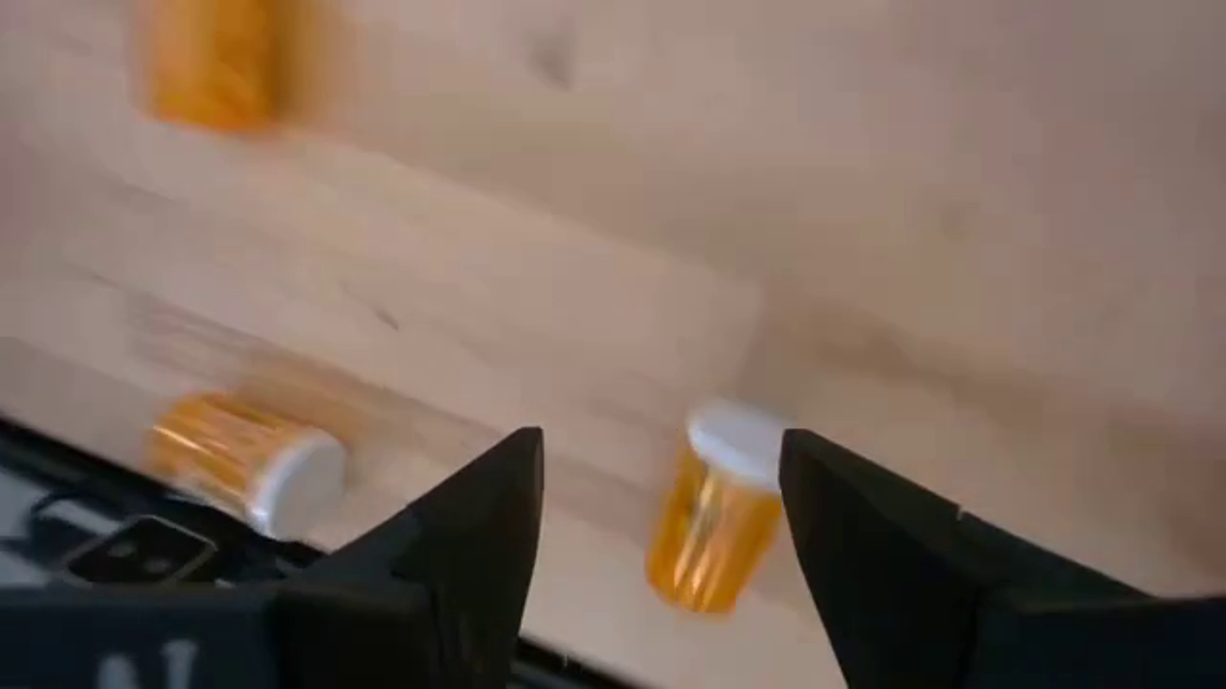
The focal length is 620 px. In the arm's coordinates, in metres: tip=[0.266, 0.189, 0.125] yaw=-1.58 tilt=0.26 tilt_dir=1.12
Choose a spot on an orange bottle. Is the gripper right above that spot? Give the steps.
Orange bottle: pixel (713, 511)
Going straight down, the gripper lands at: (723, 307)
Gap right in the image ≈ 0.002 m
Gap up in the image ≈ -0.066 m
Image right, in the arm's axes = (cos(yaw), sin(yaw)) = (cos(-1.58), sin(-1.58)) = (-0.009, -1.000)
Image up, in the arm's axes = (-sin(yaw), cos(yaw)) = (1.000, -0.009)
Move = gap right × image right + gap up × image up = 0.002 × (-0.009, -1.000) + (-0.066) × (1.000, -0.009) = (-0.066, -0.001) m
New position = tip + move = (0.266, 0.189) + (-0.066, -0.001) = (0.200, 0.188) m
Distance to move = √((-0.066)² + (-0.001)²) = 0.066 m
Lined up (within 0.02 m)? 0.066 ≥ 0.02, so no
